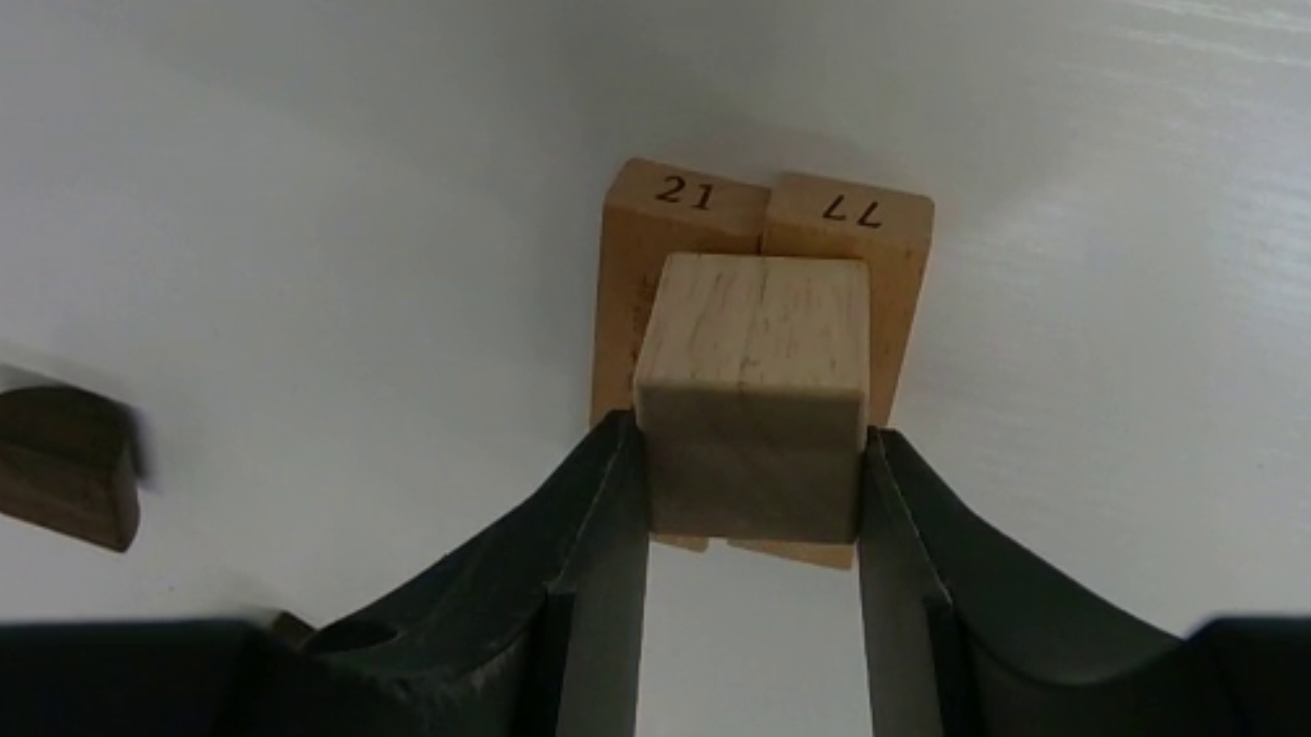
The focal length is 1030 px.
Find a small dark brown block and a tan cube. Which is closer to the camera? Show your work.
Small dark brown block: pixel (42, 447), depth ≈ 21.2 cm
Tan cube: pixel (754, 374), depth ≈ 12.9 cm
Comparison: 12.9 < 21.2
Closer to the camera: tan cube
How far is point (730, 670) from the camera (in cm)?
24.1
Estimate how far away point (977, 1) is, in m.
0.138
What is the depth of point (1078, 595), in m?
0.084
